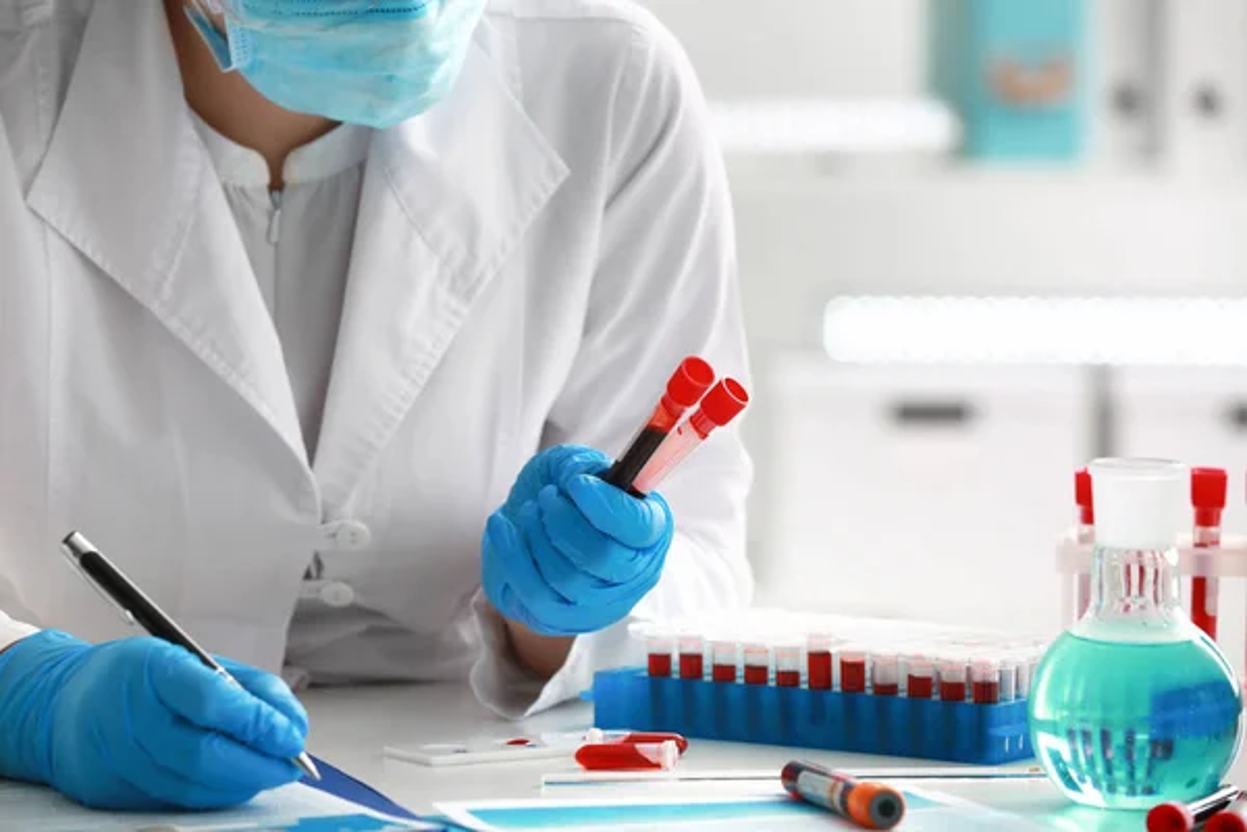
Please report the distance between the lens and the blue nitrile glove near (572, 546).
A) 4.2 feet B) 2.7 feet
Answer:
A
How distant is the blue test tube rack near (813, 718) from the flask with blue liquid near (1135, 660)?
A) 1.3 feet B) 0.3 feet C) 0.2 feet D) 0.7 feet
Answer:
D
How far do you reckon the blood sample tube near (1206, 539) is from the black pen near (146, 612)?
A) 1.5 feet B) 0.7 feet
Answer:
A
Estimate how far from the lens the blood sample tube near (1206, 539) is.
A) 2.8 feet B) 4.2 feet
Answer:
B
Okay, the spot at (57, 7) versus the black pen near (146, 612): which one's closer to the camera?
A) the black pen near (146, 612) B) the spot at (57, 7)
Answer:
A
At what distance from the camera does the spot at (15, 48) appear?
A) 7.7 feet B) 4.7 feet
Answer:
B
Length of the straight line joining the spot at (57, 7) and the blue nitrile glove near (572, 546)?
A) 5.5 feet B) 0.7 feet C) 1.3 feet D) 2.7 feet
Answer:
C
